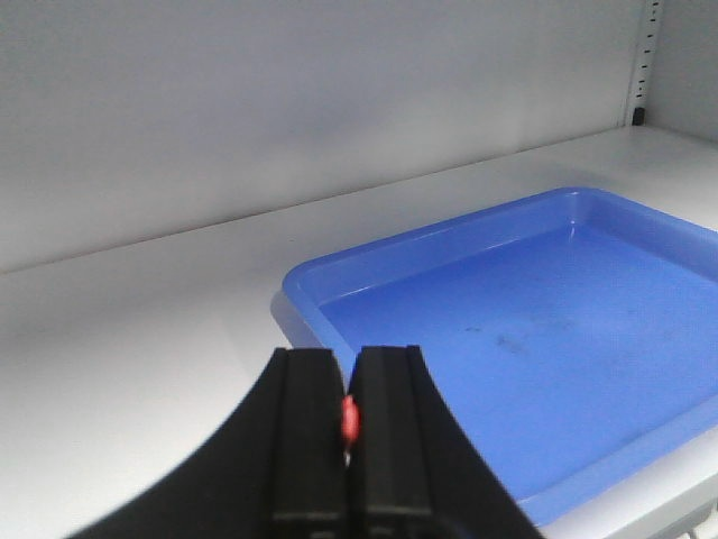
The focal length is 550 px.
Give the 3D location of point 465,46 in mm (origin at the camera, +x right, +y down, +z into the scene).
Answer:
(139, -231, 646)

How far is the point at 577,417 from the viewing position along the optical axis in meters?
0.319

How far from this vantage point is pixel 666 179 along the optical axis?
62.6 centimetres

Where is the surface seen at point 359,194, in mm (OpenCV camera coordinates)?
(17, -59, 646)

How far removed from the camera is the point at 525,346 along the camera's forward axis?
37.8cm

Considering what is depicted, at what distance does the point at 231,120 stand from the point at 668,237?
1.363 feet

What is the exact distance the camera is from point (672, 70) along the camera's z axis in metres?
0.742

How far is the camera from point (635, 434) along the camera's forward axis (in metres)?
0.306

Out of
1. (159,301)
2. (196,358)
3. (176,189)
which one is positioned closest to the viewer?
(196,358)

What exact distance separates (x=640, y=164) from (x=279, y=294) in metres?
0.478

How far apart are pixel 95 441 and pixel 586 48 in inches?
27.86

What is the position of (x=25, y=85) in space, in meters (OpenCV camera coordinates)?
(-0.275, -0.137, 0.480)

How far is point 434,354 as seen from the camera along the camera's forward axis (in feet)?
1.233

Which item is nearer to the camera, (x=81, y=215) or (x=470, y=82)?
(x=81, y=215)

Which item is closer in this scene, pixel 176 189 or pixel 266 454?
pixel 266 454

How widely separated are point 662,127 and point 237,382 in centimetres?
70.3

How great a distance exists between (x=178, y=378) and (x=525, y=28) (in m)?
0.564

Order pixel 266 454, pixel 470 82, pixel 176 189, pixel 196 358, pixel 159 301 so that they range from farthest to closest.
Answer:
pixel 470 82
pixel 176 189
pixel 159 301
pixel 196 358
pixel 266 454

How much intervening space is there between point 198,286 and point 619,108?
2.102ft

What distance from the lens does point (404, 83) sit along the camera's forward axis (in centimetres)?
63.4

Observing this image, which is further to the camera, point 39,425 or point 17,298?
point 17,298

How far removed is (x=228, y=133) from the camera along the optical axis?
57.2 centimetres

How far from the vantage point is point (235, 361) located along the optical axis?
1.277ft
